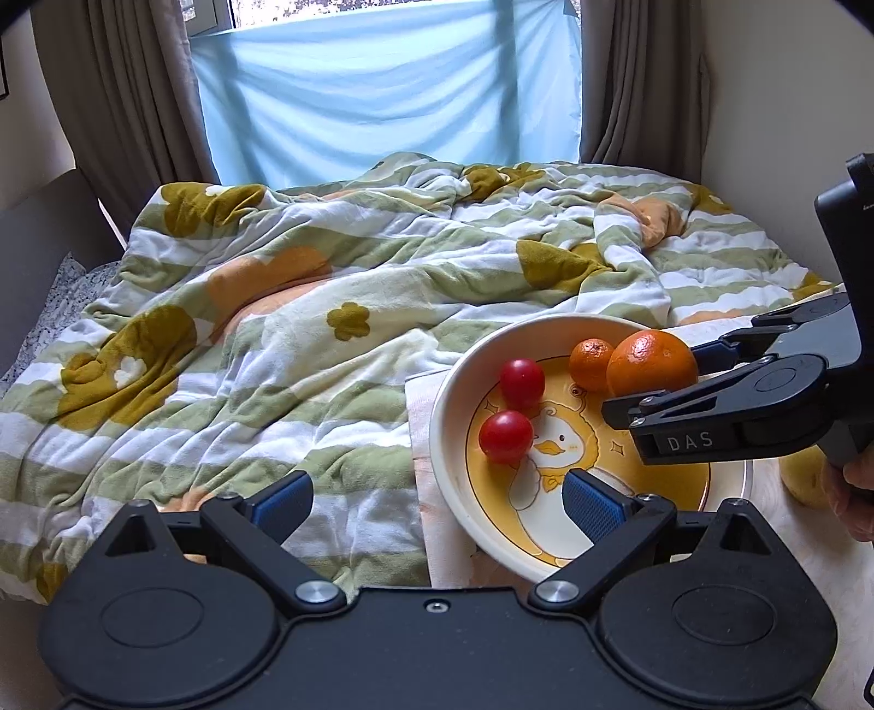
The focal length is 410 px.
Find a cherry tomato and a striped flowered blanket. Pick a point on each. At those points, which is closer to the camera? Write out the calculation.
Cherry tomato: pixel (508, 432), depth: about 21.9 cm
Striped flowered blanket: pixel (256, 336), depth: about 57.8 cm
Compare the depths: 21.9 < 57.8
Closer: cherry tomato
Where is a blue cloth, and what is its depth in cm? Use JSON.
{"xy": [305, 102], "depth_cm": 102.3}
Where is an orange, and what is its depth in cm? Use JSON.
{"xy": [648, 361], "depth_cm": 19.9}
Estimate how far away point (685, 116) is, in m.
0.97
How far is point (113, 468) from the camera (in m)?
0.45
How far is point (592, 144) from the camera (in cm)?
115.4
